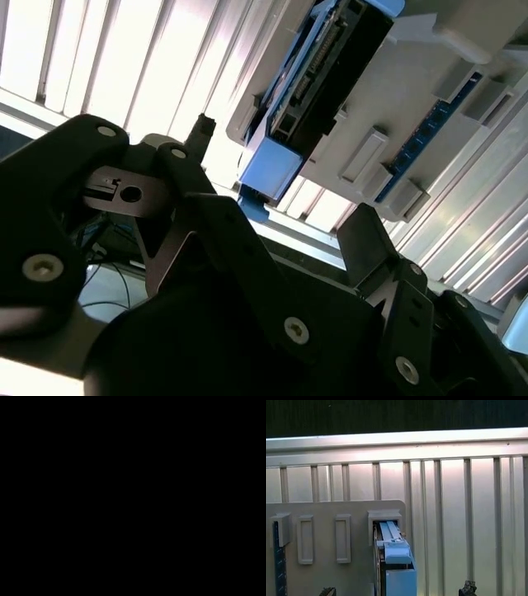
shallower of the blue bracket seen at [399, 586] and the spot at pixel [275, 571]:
the blue bracket seen at [399, 586]
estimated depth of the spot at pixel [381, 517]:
27 centimeters
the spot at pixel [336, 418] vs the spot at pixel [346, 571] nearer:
the spot at pixel [346, 571]
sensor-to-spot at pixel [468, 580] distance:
32 centimeters
